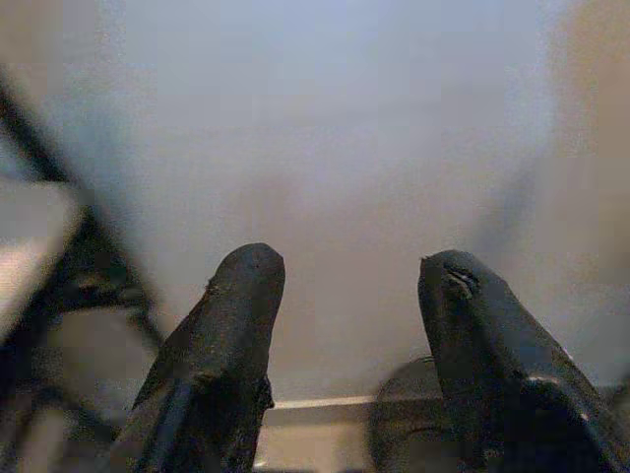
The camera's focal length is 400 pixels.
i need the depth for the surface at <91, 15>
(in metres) 0.287
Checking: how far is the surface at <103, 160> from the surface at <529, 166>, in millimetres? 408
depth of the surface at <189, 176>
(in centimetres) 39.7
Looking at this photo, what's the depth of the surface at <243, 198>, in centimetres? 41.8
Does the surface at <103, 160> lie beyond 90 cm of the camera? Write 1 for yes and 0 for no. 0
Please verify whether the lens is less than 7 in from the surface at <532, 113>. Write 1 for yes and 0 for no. 0
